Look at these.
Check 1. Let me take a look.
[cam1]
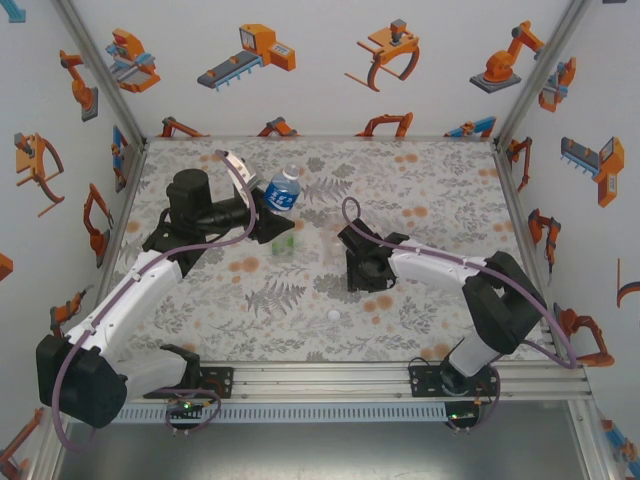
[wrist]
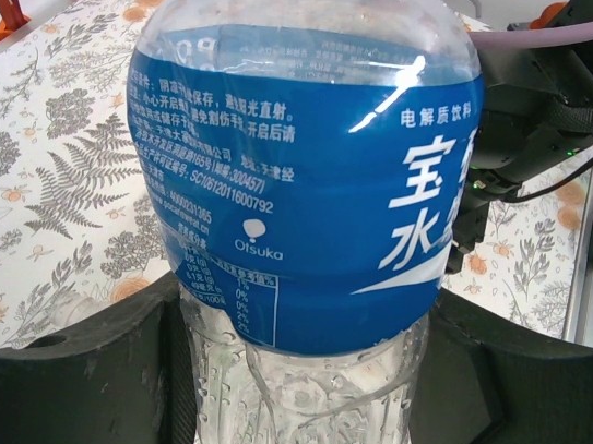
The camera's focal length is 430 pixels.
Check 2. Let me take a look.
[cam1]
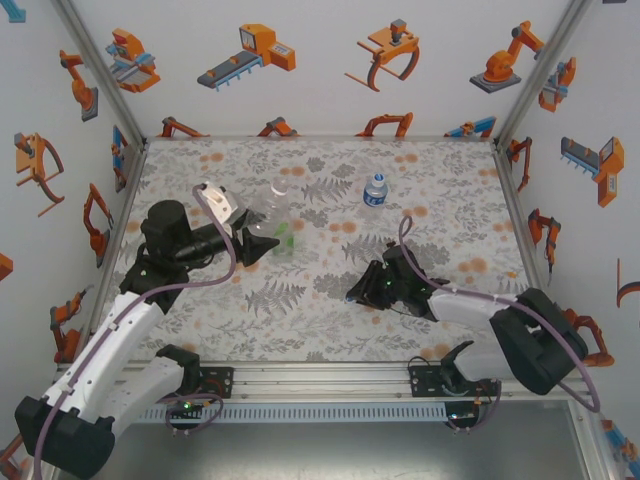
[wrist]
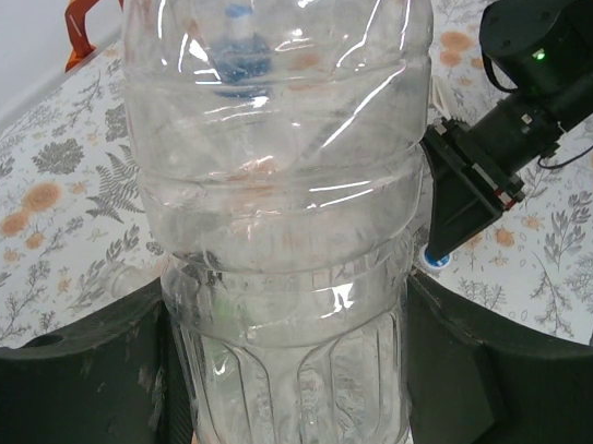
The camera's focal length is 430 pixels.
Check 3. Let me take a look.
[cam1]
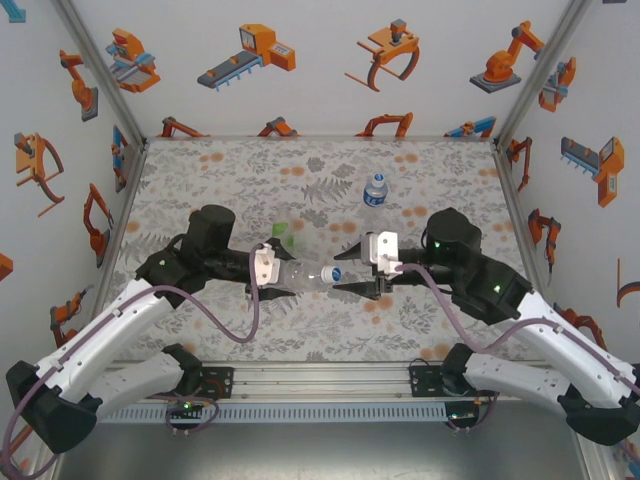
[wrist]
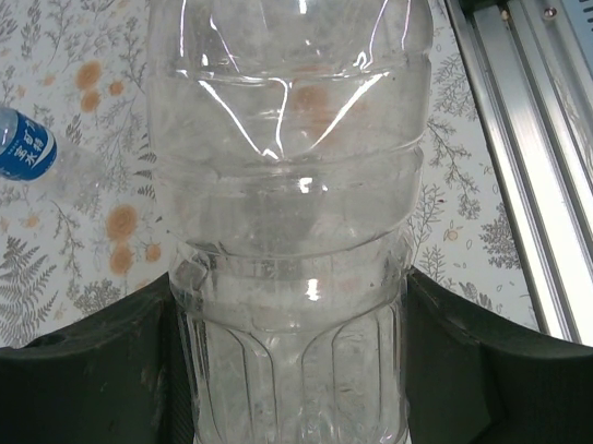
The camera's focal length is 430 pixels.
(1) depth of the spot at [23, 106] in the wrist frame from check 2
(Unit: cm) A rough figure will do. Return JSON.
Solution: {"result_cm": 58}
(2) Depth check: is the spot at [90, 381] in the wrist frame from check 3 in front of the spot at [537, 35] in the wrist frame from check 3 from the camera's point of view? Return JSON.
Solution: {"result": true}
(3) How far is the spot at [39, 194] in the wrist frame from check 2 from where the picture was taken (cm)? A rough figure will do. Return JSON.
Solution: {"result_cm": 49}
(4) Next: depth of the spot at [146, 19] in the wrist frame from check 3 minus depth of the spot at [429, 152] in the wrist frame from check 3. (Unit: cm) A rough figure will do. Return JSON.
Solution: {"result_cm": 15}
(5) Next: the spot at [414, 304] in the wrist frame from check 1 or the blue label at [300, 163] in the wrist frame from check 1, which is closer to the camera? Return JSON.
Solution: {"result": "blue label at [300, 163] in the wrist frame from check 1"}
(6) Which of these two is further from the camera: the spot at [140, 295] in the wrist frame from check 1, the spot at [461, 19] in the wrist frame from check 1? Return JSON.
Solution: {"result": "spot at [461, 19] in the wrist frame from check 1"}
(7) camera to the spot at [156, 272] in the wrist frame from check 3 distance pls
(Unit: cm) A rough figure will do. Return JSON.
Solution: {"result_cm": 43}
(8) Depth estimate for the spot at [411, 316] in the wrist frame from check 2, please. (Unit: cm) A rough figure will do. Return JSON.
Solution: {"result_cm": 12}
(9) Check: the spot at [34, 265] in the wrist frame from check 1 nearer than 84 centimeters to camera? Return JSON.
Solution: {"result": true}
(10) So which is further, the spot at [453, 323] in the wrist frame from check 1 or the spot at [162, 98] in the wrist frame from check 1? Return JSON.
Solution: {"result": "spot at [453, 323] in the wrist frame from check 1"}
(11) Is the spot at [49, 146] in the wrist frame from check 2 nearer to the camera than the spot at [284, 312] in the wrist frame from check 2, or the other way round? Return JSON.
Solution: {"result": "spot at [284, 312] in the wrist frame from check 2"}
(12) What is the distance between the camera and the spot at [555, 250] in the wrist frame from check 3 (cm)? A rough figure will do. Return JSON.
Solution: {"result_cm": 33}
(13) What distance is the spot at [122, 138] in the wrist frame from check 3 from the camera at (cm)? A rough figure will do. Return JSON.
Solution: {"result_cm": 49}
